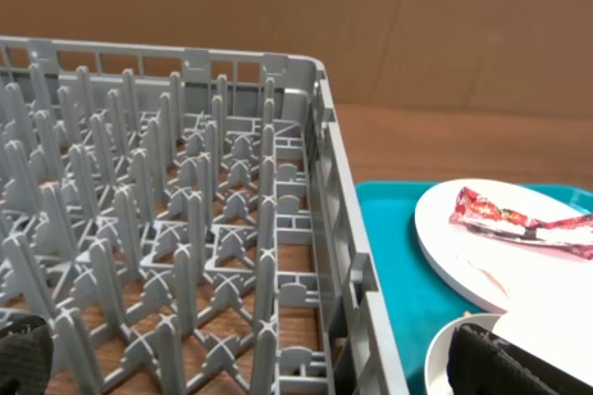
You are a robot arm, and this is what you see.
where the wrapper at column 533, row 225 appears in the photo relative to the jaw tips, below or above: above
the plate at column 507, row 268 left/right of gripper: right
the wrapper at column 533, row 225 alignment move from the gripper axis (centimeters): right 27.6 and down 13.5
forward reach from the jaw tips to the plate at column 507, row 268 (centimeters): 23.6
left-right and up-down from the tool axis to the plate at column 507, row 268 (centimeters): right 23.2 and down 15.4
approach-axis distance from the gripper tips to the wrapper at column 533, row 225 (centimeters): 28.0
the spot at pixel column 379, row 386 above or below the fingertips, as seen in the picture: below
